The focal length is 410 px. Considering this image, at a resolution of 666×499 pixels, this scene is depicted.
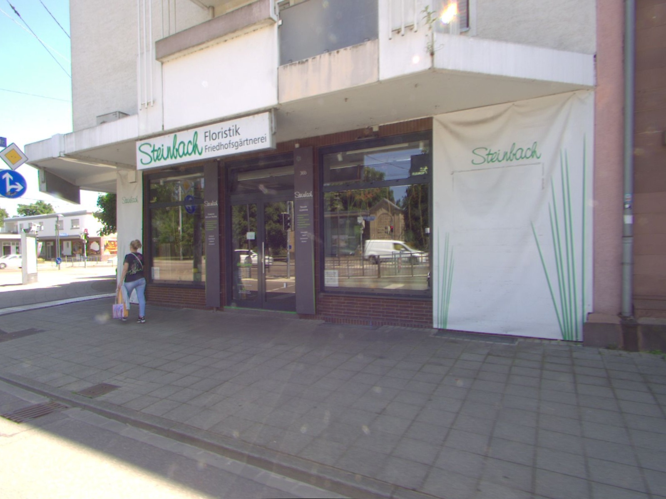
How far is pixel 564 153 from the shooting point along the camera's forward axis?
5.79 meters

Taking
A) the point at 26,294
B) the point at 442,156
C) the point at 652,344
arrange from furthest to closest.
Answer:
the point at 26,294 > the point at 442,156 > the point at 652,344

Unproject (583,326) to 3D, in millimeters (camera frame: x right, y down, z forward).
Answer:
(3347, 998, 5686)

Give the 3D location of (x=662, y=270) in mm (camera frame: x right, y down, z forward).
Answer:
(4086, 252, 5354)

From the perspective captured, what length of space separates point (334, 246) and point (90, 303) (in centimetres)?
692

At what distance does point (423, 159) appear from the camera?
22.0 ft

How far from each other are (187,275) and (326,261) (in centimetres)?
387

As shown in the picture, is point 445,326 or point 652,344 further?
point 445,326

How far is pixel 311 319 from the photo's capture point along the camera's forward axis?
7.62 m

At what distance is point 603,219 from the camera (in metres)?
5.61

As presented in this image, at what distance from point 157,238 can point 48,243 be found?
68.6m

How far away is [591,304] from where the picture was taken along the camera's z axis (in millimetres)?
5667

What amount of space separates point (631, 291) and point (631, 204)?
1048mm

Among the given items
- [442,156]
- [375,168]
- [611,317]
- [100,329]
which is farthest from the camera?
[375,168]

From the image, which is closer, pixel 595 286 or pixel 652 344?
pixel 652 344

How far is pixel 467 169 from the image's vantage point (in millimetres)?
6360

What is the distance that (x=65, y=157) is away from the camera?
27.4ft

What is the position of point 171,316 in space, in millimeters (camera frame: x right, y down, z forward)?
(-3356, 1337, 8270)

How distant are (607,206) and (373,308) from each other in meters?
3.59

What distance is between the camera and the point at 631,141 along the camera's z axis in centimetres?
534

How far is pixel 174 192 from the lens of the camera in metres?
9.85

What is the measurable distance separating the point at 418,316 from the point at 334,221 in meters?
2.59

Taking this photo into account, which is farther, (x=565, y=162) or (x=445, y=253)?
(x=445, y=253)
